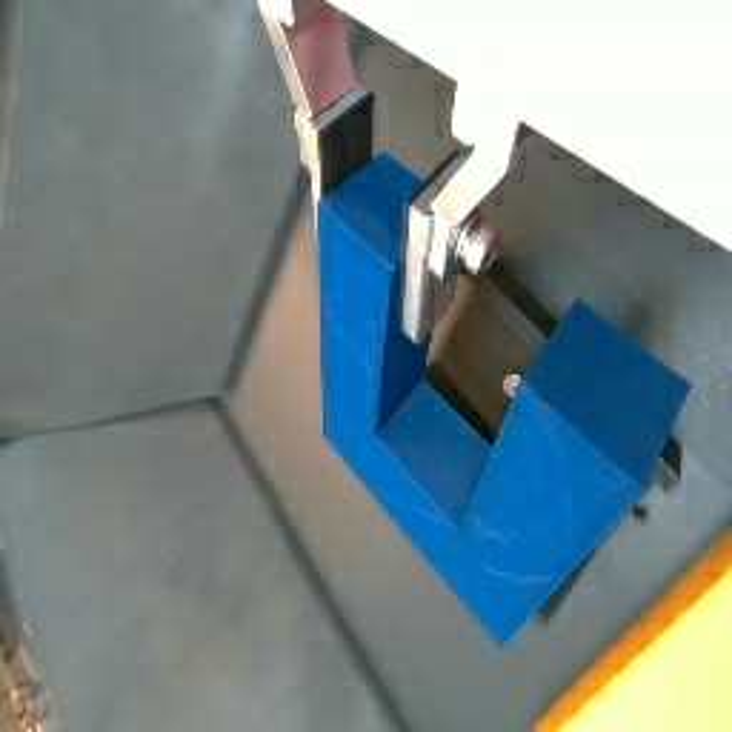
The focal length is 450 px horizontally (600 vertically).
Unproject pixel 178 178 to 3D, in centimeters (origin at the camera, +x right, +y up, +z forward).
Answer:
(-13.5, 10.5, 33.3)

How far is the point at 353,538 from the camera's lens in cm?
33.6

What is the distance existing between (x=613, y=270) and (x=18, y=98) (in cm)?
39.5

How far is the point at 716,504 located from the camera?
0.20 metres

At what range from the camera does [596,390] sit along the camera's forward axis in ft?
0.33

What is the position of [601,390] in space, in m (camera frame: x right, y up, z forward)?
(0.056, -0.004, 0.101)

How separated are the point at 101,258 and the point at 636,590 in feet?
1.32

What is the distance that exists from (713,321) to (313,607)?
11.51 inches

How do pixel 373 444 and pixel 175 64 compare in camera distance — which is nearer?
pixel 373 444

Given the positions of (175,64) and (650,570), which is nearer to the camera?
(650,570)

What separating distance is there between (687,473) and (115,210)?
390mm

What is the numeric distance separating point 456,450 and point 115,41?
0.30 metres

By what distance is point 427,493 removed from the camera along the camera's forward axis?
0.16 m

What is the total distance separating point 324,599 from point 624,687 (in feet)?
0.70

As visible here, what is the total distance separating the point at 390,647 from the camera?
0.32 metres

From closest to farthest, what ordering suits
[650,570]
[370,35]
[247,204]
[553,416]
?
[553,416], [650,570], [370,35], [247,204]

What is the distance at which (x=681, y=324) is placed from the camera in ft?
0.68

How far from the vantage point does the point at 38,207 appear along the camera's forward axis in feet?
1.12

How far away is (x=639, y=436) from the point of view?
0.10m

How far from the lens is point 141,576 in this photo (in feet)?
1.20

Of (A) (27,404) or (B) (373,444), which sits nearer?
(B) (373,444)

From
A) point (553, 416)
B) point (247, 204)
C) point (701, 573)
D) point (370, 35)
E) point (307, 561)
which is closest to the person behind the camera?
point (553, 416)

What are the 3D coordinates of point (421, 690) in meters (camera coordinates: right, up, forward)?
(0.044, -0.169, 0.308)
